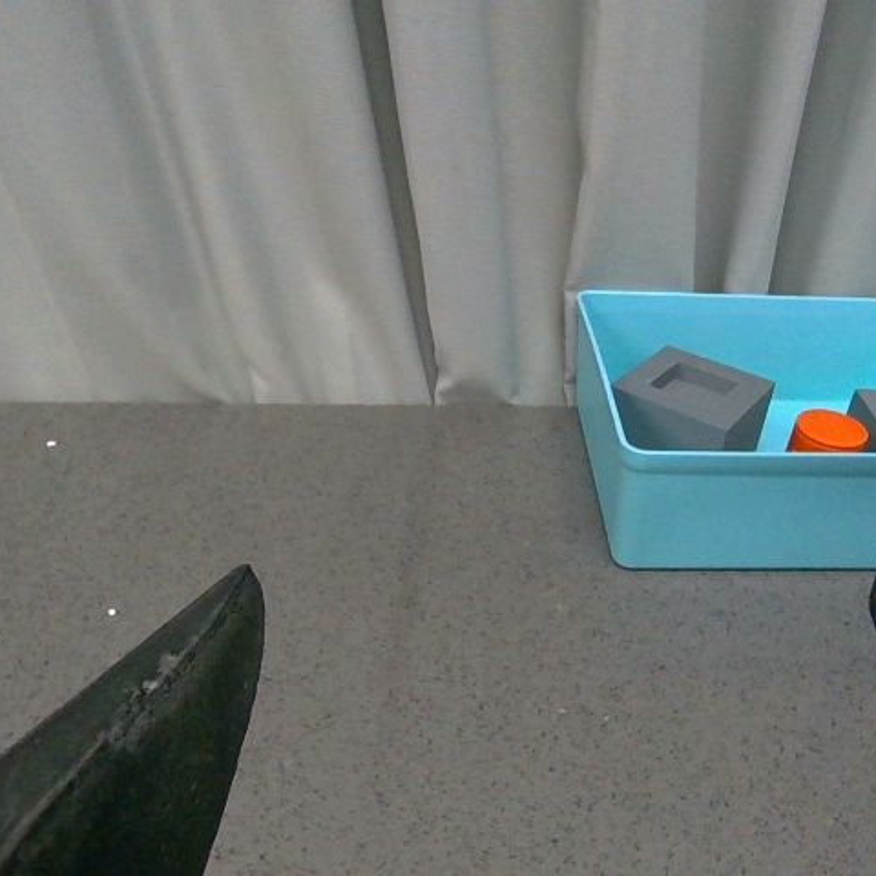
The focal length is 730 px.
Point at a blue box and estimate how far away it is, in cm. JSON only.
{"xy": [769, 506], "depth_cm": 44.5}
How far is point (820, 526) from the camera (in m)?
0.46
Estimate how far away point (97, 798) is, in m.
0.06
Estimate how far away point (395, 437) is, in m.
0.61
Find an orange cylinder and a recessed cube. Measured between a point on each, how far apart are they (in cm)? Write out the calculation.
Orange cylinder: pixel (822, 429), depth ≈ 50.2 cm
Recessed cube: pixel (683, 400), depth ≈ 50.3 cm
Gap in the image plane ≈ 9.9 cm
Depth gap = 50.3 − 50.2 = 0.1 cm
Distance = √(gap in the image plane² + depth gap²) = √(9.9² + 0.1²) = 9.9 cm
